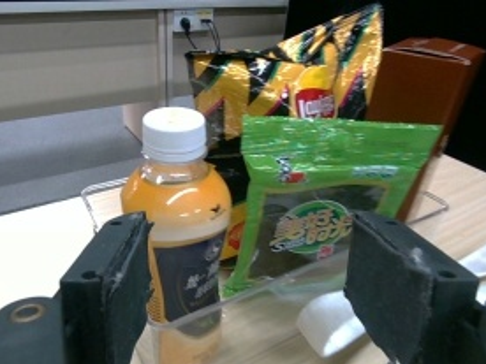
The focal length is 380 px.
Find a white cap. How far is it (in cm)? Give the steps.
Position in the image: (173, 123)
Edges: (143, 134), (205, 134)
Span in pixels = 205 - 143 = 62 px
Real span: about 2.9 cm
Depth = focal length * real span / span in pixels = 380 * 2.9 / 62 = 17.8 cm
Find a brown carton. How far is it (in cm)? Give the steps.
Position in the image: (428, 65)
Edges: (378, 69), (461, 104)
Span in pixels = sqrt((461 - 378)^2 + (104 - 69)^2) = 90 px
Real span: about 5.5 cm
Depth = focal length * real span / span in pixels = 380 * 5.5 / 90 = 23.2 cm
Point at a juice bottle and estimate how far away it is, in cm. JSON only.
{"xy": [175, 189], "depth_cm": 19.1}
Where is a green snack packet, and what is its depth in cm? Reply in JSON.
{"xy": [333, 167], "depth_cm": 22.9}
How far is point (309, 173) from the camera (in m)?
0.23
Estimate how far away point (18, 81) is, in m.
1.34
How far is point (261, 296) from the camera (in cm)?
23.3
